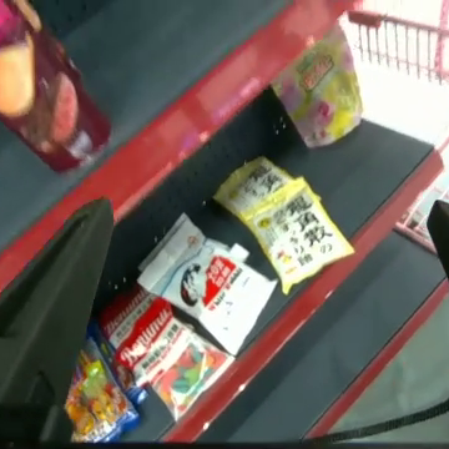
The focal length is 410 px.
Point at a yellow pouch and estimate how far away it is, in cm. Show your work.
Position in the image: (302, 241)
Edge pixels: (264, 252), (327, 213)
Span in the image = sqrt((327 - 264)**2 + (252 - 213)**2) = 74 px
Actual span ~ 12.6 cm
Depth = focal length * actual span / span in the image = 410 * 12.6 / 74 = 69.8 cm
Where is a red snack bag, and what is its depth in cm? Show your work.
Position in the image: (175, 362)
Edge pixels: (133, 373), (180, 322)
Span in the image = sqrt((180 - 133)**2 + (373 - 322)**2) = 69 px
Actual span ~ 11.0 cm
Depth = focal length * actual span / span in the image = 410 * 11.0 / 69 = 65.4 cm
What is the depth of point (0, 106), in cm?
29.0
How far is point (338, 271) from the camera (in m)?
0.683
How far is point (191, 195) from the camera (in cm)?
81.5
